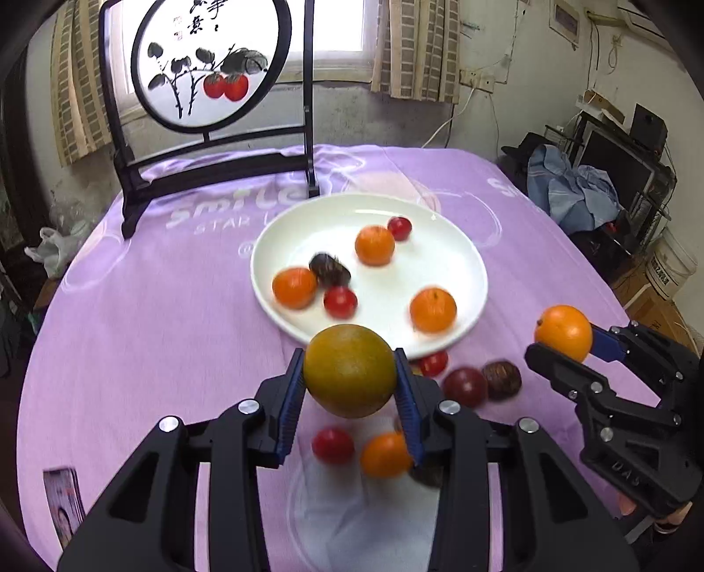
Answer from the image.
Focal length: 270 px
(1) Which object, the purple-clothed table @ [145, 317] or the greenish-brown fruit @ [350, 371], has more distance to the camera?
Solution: the purple-clothed table
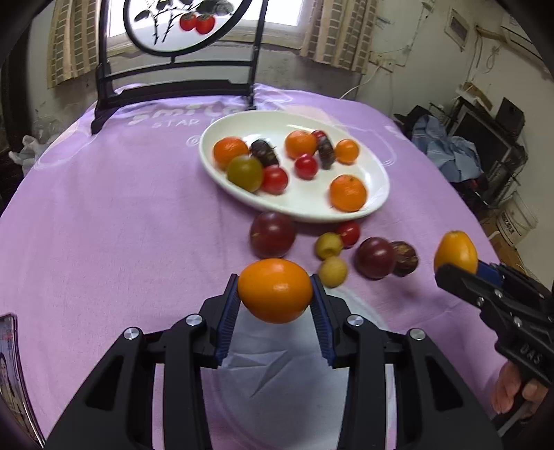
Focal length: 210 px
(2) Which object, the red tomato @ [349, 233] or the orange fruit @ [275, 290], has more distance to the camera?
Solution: the red tomato
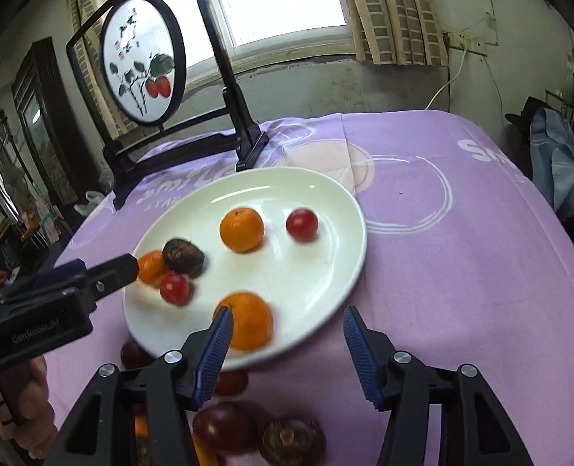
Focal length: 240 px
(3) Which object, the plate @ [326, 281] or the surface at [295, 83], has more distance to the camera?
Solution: the surface at [295, 83]
